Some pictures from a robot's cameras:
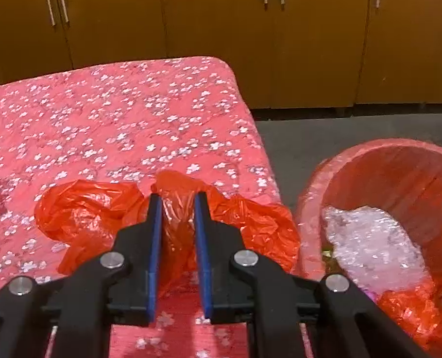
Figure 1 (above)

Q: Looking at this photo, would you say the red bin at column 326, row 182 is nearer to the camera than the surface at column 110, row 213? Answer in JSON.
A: {"result": false}
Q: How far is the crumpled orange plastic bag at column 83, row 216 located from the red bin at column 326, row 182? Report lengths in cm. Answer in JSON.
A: {"result_cm": 19.8}
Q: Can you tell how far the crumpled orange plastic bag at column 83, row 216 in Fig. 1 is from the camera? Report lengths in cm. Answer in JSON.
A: {"result_cm": 12.8}
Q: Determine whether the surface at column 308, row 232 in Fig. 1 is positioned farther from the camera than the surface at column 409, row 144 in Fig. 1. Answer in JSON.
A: {"result": false}
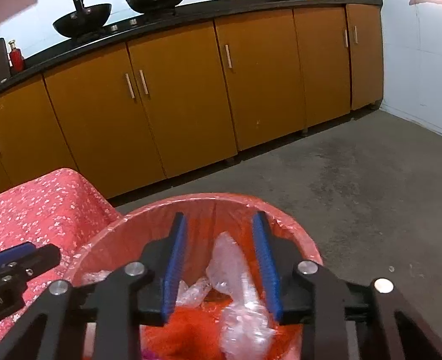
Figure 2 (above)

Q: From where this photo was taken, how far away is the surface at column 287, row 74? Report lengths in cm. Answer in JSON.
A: {"result_cm": 117.4}
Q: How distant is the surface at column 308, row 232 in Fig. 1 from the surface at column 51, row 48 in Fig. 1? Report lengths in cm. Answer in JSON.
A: {"result_cm": 112.4}
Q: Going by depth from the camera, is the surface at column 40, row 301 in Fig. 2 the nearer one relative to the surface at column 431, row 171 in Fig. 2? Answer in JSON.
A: {"result": true}
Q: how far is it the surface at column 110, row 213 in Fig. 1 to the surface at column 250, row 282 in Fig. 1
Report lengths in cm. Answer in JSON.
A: {"result_cm": 7.8}
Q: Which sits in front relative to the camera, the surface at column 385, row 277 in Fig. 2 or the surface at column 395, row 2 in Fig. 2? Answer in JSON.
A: {"result": "surface at column 385, row 277 in Fig. 2"}
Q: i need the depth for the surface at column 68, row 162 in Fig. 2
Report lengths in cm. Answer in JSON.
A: {"result_cm": 100.6}
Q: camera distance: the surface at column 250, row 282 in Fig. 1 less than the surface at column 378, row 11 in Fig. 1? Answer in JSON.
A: {"result": true}
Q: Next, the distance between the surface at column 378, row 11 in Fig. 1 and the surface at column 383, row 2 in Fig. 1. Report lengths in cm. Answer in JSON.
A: {"result_cm": 4.3}
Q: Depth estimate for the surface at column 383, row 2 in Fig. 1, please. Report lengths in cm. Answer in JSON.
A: {"result_cm": 85.2}
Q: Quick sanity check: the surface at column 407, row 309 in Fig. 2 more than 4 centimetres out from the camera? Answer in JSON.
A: {"result": true}
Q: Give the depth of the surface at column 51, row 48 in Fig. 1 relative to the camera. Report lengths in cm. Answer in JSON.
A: {"result_cm": 91.6}
